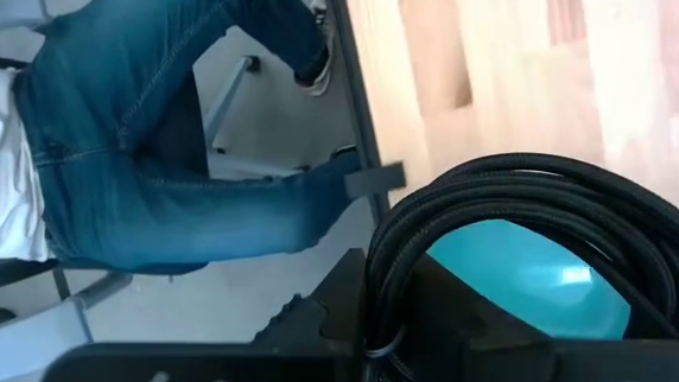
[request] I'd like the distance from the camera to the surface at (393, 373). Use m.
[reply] About 0.092 m.
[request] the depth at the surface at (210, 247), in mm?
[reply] About 629 mm.
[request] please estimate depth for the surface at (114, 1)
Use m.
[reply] The camera is 0.592 m from the surface at (114, 1).
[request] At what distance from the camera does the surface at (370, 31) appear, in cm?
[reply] Approximately 34.7 cm.
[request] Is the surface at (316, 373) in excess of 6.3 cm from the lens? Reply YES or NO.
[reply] NO
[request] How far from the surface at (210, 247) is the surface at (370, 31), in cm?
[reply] Close to 43.8 cm.
